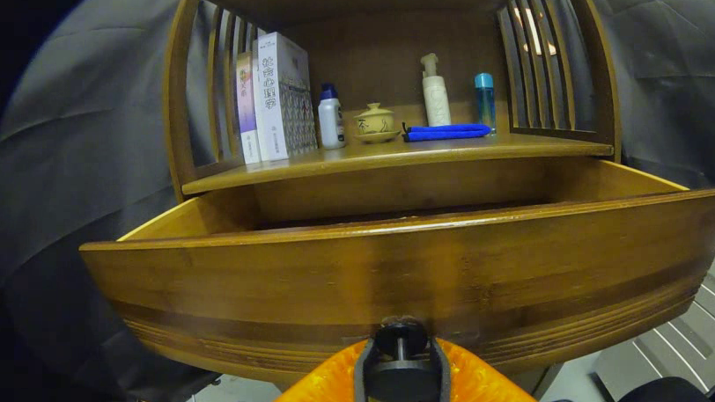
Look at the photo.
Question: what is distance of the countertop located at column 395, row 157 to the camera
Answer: 28.5 centimeters

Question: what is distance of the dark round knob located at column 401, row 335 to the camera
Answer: 13.1 centimeters

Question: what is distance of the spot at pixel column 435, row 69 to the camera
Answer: 50.7 centimeters

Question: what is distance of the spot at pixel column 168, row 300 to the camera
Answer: 16.3 centimeters

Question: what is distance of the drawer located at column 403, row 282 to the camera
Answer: 13.2 centimeters

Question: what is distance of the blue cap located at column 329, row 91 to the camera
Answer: 48.5 centimeters

